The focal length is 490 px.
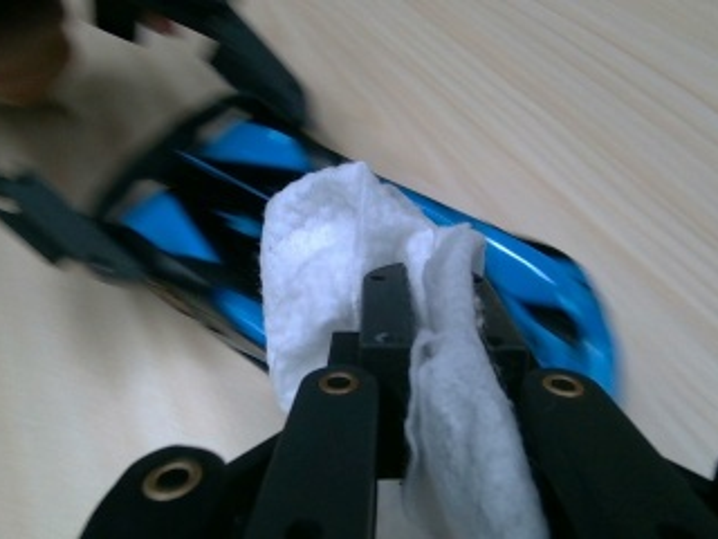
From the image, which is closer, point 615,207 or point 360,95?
point 615,207

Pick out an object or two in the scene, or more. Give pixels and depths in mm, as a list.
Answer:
- folded white wipe (346, 245): 91 mm

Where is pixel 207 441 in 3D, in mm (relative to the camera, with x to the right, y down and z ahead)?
(-41, 46, 133)

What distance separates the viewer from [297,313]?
0.299 feet

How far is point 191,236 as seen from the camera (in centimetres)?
13.7

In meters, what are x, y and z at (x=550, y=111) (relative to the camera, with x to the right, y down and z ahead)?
(0.076, -0.063, 0.191)

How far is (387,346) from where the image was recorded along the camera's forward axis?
7.2cm

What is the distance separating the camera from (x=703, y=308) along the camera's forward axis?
0.460 ft

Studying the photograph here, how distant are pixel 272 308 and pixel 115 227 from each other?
70mm

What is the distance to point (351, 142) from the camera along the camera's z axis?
191 mm

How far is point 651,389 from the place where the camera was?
0.129 meters

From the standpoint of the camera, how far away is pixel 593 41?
21.3 centimetres

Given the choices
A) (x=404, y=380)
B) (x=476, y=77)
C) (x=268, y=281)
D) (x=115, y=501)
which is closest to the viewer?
(x=115, y=501)

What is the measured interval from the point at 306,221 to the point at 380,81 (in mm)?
137

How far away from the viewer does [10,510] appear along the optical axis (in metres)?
0.128

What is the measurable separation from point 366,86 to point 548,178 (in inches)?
3.45

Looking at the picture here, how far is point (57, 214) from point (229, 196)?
44 millimetres

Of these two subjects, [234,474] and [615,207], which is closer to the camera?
[234,474]
